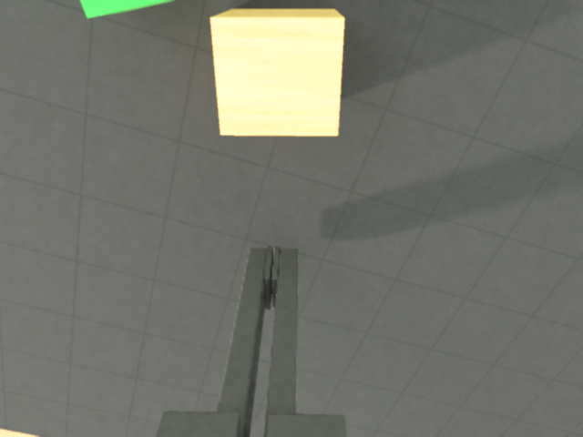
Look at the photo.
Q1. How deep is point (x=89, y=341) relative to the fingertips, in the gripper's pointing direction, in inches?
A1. Looks like 0.5 in.

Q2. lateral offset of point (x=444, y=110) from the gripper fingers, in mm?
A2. Maybe 59 mm right.

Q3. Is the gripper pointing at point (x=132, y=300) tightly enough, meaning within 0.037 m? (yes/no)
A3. No

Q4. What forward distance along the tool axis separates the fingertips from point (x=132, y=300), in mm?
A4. Around 12 mm to go.

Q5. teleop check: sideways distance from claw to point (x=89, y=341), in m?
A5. That's 0.092 m left.

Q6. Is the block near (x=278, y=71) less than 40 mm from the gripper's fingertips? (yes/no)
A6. No

